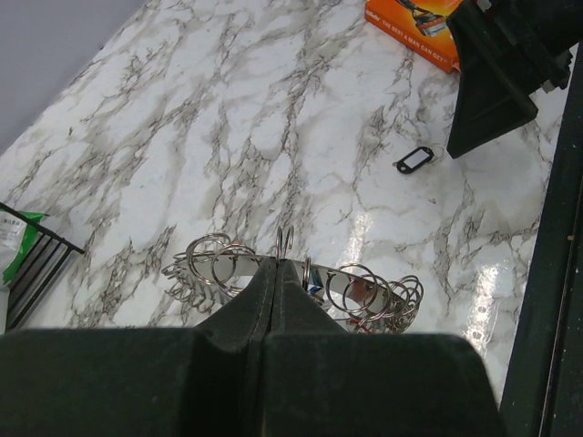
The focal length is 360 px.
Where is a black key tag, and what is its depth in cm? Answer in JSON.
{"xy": [422, 155], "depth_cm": 42.2}
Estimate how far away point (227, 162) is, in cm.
46.3
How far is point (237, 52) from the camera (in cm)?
56.0
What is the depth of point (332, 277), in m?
0.162
